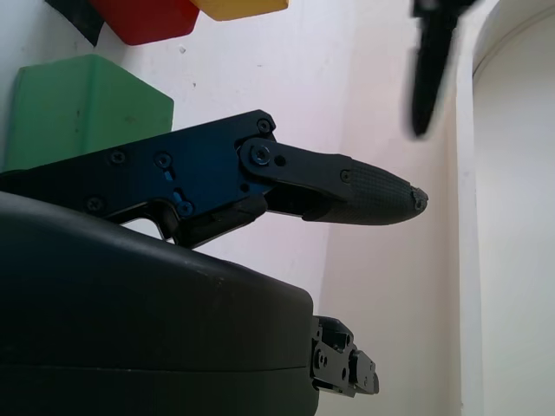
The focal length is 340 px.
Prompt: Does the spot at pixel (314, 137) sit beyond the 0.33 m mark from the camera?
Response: yes

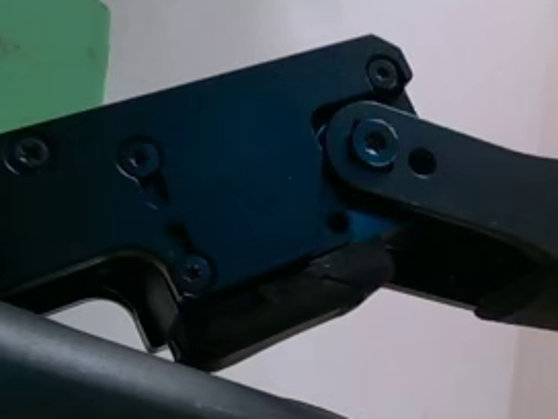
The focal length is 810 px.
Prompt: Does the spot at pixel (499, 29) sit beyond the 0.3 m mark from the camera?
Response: yes

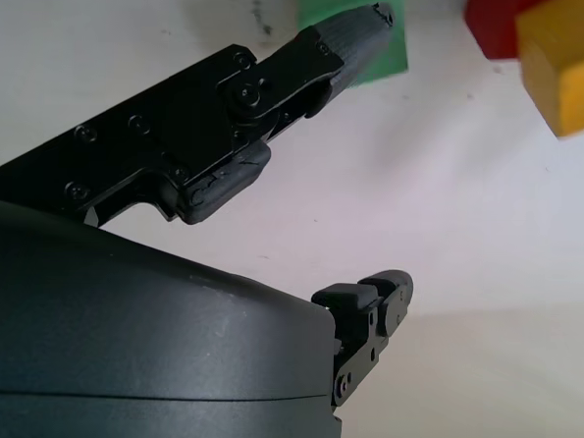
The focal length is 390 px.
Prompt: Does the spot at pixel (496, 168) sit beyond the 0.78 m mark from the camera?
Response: no

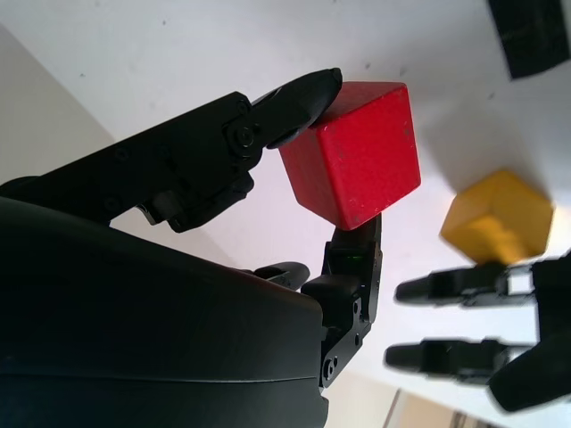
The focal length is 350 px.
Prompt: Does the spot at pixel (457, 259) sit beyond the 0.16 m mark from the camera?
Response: yes

